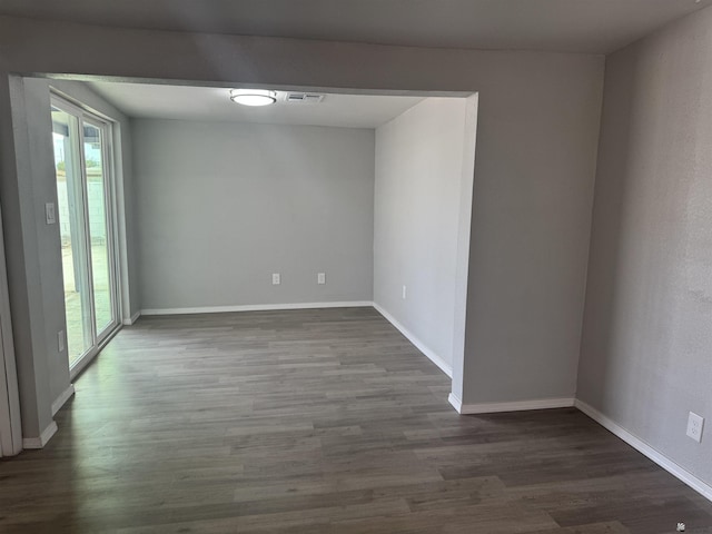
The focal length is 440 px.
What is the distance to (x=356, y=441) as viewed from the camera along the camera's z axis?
2.55 meters

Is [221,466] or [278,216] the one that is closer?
[221,466]

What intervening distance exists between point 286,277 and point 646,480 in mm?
4157

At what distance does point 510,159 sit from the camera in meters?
2.69

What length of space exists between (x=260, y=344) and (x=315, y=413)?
1479mm

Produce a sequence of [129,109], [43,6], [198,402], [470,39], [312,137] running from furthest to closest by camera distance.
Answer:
1. [312,137]
2. [129,109]
3. [198,402]
4. [470,39]
5. [43,6]

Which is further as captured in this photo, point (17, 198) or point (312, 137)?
point (312, 137)

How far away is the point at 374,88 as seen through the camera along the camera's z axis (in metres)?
2.49

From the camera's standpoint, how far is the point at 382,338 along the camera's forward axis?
14.5 feet

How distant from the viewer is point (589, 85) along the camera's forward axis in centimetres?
270

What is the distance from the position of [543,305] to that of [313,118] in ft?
10.3

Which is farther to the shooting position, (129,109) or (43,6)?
(129,109)

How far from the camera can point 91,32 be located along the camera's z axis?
222 centimetres

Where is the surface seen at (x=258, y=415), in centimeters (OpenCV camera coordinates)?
(-63, 96, 283)

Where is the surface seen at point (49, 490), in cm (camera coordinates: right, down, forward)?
(-146, 106, 209)

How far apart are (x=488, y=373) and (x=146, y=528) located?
2080 mm

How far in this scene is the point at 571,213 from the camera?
9.17 ft

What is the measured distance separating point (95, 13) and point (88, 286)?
250 cm

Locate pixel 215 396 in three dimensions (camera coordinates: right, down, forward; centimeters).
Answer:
(-99, 91, 308)

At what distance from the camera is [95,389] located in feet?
10.4

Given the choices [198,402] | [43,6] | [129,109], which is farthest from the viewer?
[129,109]

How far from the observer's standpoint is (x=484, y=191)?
2.69 m

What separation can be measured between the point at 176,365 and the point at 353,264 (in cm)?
265
